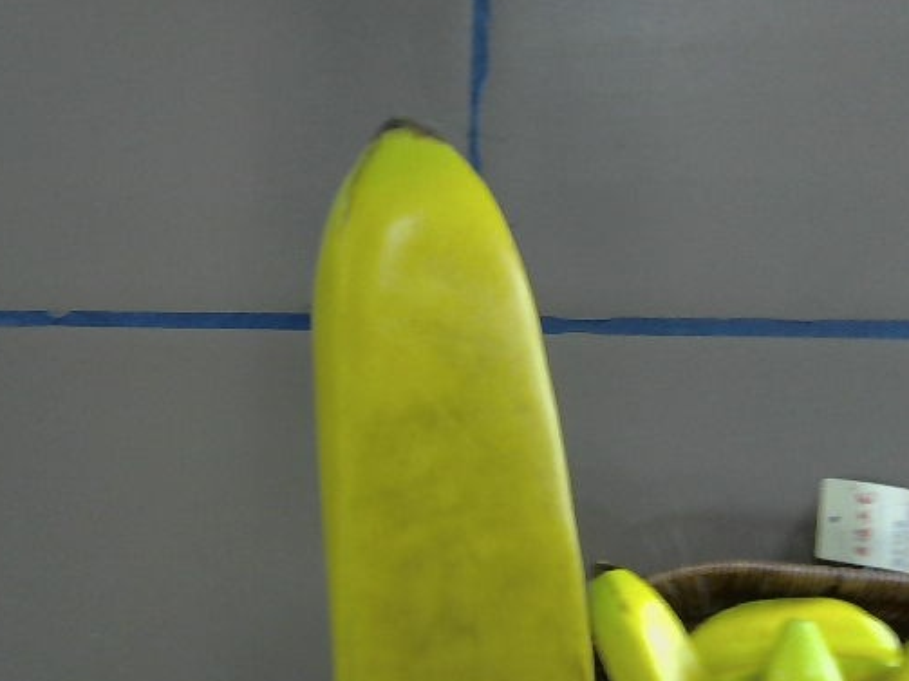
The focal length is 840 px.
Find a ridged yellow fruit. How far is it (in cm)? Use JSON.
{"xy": [461, 645], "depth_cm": 11.6}
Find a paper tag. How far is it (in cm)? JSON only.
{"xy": [871, 524], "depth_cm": 42.4}
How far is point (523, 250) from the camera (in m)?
0.47
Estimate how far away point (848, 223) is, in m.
0.44
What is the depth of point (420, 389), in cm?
12.2
